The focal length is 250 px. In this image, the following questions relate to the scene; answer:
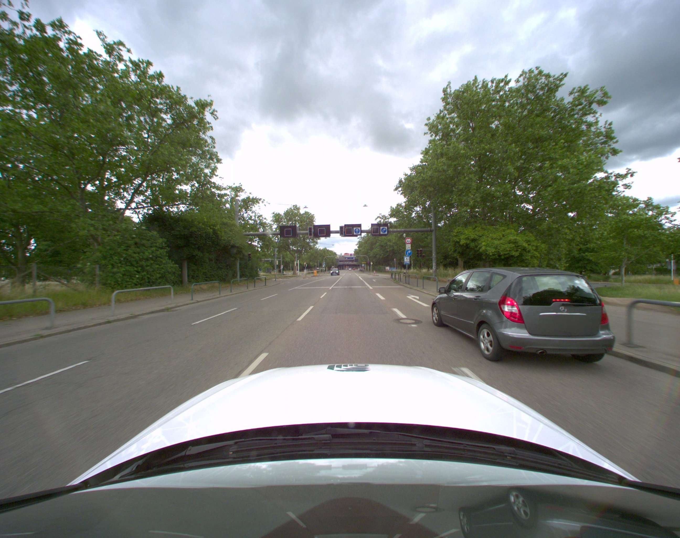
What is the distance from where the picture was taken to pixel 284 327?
6730mm

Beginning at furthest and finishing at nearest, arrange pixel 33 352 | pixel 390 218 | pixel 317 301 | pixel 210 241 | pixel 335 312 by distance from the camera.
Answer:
1. pixel 390 218
2. pixel 210 241
3. pixel 317 301
4. pixel 335 312
5. pixel 33 352

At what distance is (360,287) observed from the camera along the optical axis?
20.7 metres

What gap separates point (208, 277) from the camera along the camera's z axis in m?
23.1

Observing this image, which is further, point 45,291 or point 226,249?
point 226,249

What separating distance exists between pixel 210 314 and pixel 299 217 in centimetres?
4988

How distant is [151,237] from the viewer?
15.6 m

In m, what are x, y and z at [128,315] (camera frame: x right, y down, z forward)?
(-7.76, 1.69, 9.12)

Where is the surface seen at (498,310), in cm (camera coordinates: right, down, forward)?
(234, 65, 387)

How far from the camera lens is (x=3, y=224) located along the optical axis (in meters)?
8.31

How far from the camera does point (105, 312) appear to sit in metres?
9.62

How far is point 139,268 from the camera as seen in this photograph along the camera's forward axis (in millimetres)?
14580

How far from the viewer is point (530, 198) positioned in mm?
19515

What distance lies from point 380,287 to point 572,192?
1443 centimetres

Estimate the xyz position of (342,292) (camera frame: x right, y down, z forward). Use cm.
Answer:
(-15, 159, 1657)

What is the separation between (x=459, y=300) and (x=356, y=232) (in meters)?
22.0

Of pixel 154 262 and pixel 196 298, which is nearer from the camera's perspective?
pixel 196 298

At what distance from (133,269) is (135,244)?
166 cm

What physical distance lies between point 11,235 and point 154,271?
9.74m

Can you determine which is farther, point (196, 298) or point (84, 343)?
point (196, 298)

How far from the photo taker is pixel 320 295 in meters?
14.7

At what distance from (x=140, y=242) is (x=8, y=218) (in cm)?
662

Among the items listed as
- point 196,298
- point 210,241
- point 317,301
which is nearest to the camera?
point 317,301
